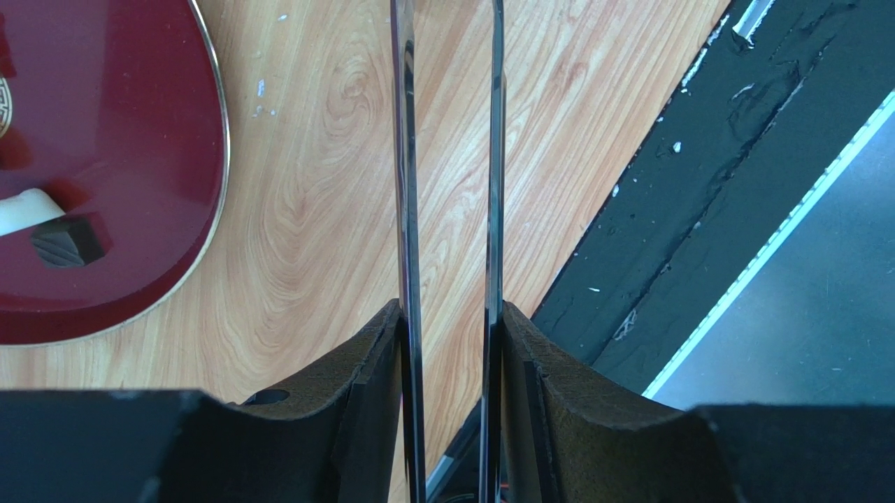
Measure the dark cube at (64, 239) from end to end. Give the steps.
Real span ≈ 2.9 cm
Edges: (54, 219), (78, 266)
Span in the image = √((78 − 54)² + (266 − 219)²) = 53 px
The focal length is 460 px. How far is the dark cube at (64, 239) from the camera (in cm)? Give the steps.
Distance from the camera = focal length × real span / span in the image = 460 × 2.9 / 53 = 25.2 cm
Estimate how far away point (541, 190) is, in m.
0.282
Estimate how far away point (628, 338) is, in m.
0.333
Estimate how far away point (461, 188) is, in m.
0.279
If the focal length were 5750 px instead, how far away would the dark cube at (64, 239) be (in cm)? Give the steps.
Distance from the camera = focal length × real span / span in the image = 5750 × 2.9 / 53 = 314.6 cm
